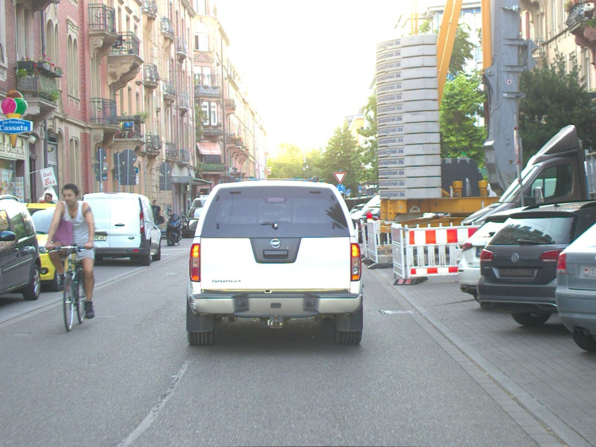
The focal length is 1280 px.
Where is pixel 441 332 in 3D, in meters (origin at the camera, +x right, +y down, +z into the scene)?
(1.70, 1.28, 15.13)

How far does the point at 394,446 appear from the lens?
7.93 meters

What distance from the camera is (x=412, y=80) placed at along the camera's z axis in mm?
32065

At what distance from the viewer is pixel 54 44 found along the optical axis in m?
39.9

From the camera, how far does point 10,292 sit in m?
18.0

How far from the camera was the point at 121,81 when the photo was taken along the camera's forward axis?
52.7 meters

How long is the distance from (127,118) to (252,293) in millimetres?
37800

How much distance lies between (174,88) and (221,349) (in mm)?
59888

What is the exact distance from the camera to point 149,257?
3188cm

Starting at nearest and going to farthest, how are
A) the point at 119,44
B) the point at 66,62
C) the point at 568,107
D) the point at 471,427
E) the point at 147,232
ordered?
the point at 471,427 < the point at 147,232 < the point at 66,62 < the point at 568,107 < the point at 119,44

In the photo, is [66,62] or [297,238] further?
[66,62]

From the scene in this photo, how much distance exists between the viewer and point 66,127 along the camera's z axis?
137 ft

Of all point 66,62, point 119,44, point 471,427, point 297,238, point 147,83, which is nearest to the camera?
point 471,427

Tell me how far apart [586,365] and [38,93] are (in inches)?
1099

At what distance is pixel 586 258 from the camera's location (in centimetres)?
1163

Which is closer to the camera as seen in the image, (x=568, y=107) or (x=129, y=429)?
(x=129, y=429)

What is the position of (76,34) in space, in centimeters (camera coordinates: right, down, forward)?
(-758, -644, 4382)

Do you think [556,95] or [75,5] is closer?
[75,5]

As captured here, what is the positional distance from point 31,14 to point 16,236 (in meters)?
20.7

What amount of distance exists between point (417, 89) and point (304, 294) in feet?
66.0

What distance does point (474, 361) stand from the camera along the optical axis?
12283 mm

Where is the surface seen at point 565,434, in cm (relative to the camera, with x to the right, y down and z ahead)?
(174, 137, 831)

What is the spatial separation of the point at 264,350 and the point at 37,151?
25.3 m
